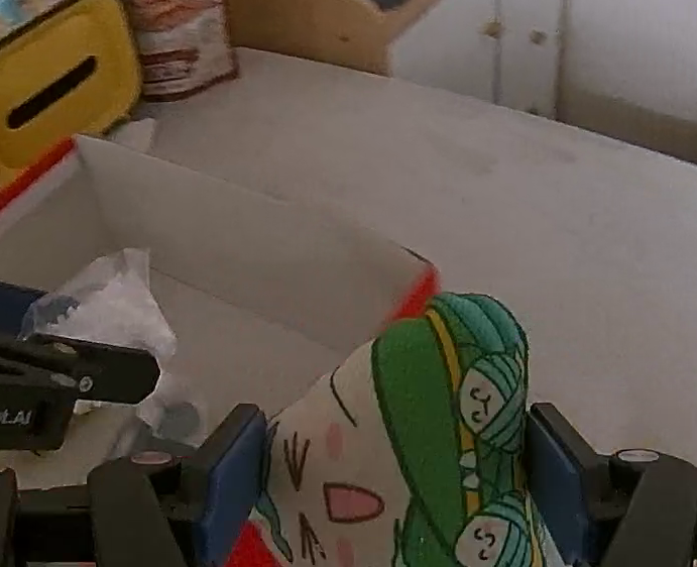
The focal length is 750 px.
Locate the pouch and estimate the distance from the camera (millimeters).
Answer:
(423, 477), 124 millimeters

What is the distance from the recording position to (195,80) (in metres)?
0.687

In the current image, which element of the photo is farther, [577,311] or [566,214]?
[566,214]

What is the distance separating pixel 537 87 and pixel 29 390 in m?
1.108

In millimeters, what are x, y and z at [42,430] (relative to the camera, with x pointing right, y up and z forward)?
(-78, -38, 179)

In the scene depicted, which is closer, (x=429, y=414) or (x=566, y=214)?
(x=429, y=414)

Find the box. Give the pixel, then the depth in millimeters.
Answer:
(221, 255), 471 millimeters

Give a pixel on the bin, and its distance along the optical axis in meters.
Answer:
[44, 89], 0.567 meters

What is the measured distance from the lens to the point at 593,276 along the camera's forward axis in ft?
1.614

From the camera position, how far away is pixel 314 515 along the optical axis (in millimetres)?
130

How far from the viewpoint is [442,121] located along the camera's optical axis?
0.630 metres

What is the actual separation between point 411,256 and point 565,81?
104.2 cm

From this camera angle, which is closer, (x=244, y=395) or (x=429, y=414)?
(x=429, y=414)

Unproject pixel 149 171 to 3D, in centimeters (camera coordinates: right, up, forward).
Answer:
(-12.4, 6.9, 45.7)

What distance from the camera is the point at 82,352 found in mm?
219

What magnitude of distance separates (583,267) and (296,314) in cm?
19.7

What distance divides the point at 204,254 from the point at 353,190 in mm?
147

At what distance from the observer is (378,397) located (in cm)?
12.9

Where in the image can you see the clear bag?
(110, 306)

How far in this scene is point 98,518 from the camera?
82 millimetres

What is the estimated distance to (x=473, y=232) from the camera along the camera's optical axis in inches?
21.02
